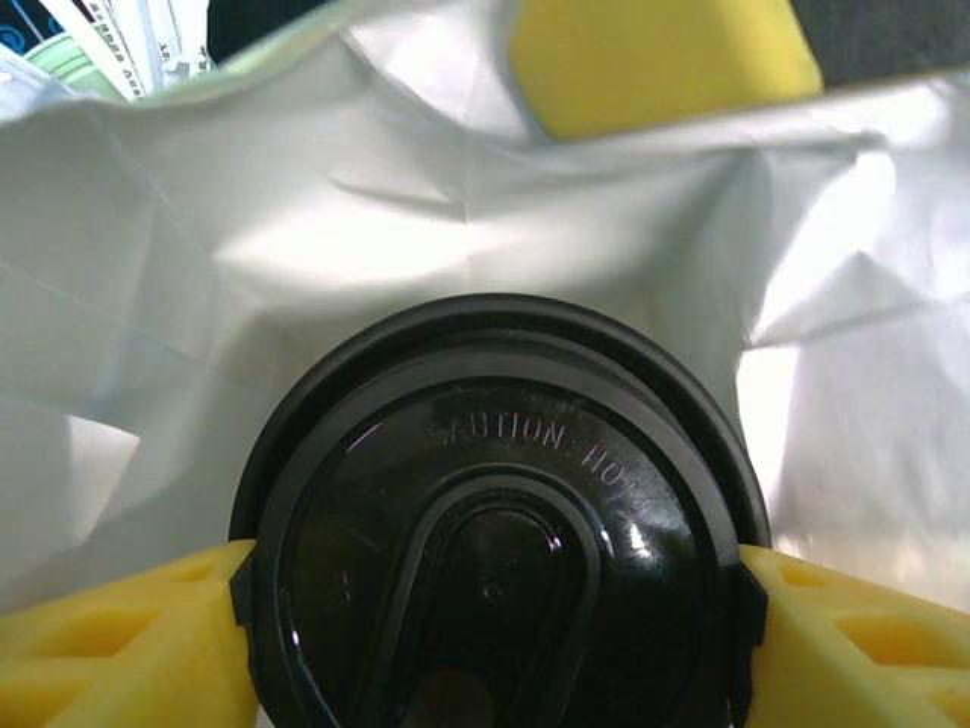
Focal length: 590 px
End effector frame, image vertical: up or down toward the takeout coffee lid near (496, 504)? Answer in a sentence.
In the gripper's camera frame, the direction toward the takeout coffee lid near (496, 504) is up.
